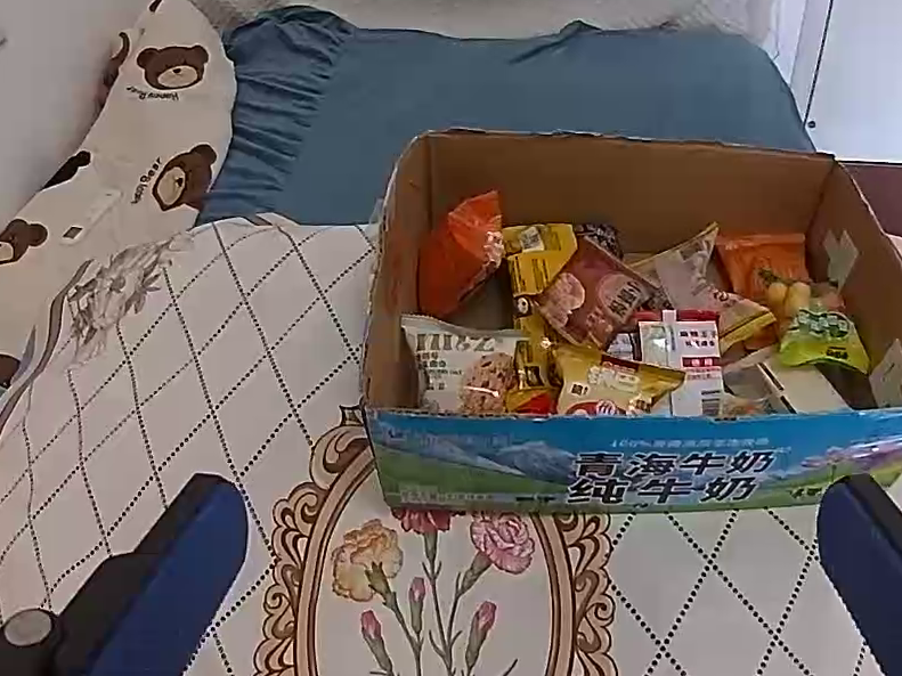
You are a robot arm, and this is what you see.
Does the bear-print pillow at 139,176 come before or after the image centre in a right-to-left scan? -> after
Splitting the image down the middle, would the left piece hold more or less of the bear-print pillow at 139,176 than the right piece? -> more
Where would the cardboard box at 659,192 land, bottom or top, once the image is given a quarter-turn counterclockwise? -> top
